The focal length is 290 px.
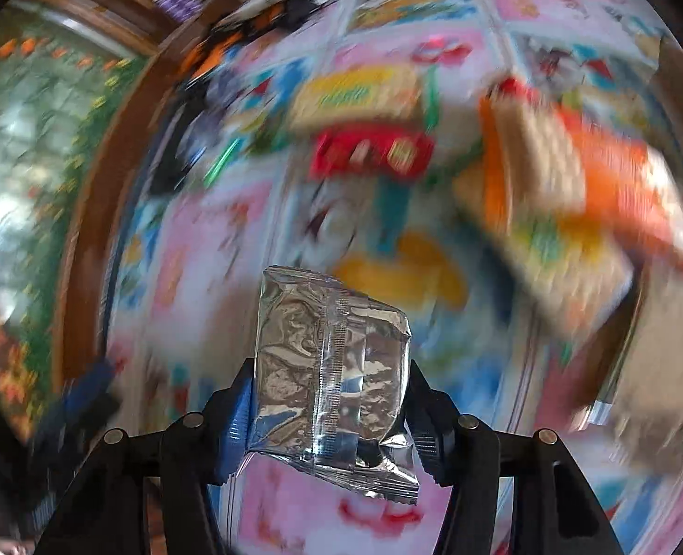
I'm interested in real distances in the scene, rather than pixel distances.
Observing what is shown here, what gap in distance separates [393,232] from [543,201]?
0.261 feet

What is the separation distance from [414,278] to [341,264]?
4.0 centimetres

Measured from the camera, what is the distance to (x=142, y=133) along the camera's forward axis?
827mm

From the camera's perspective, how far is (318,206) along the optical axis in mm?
167

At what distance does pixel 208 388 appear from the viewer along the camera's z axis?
176 mm

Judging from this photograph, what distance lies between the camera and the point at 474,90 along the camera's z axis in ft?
0.45

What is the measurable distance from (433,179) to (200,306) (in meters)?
0.18

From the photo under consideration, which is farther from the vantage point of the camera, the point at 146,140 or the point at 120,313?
the point at 146,140

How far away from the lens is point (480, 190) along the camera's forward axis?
0.11 m

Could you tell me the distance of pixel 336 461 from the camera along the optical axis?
0.08 m

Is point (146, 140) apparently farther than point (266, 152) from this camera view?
Yes

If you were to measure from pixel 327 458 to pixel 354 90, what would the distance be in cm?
18.9

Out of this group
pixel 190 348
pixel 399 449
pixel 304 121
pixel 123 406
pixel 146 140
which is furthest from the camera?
pixel 146 140

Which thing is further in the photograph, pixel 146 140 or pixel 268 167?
pixel 146 140

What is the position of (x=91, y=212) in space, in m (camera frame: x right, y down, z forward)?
(-0.842, -0.235, 0.679)

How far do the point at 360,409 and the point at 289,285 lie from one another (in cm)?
5.5

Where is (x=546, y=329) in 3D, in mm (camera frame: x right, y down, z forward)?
(92, 22, 102)

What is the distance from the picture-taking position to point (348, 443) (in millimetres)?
87

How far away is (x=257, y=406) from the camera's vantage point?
0.300ft

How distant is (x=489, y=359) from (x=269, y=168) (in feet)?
0.60

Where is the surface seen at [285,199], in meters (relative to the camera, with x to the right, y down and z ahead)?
(-0.036, -0.051, 0.179)

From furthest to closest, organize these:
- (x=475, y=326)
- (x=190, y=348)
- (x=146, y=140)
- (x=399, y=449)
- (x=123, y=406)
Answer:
(x=146, y=140) > (x=123, y=406) > (x=190, y=348) > (x=475, y=326) > (x=399, y=449)

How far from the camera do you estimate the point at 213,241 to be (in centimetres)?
20.3
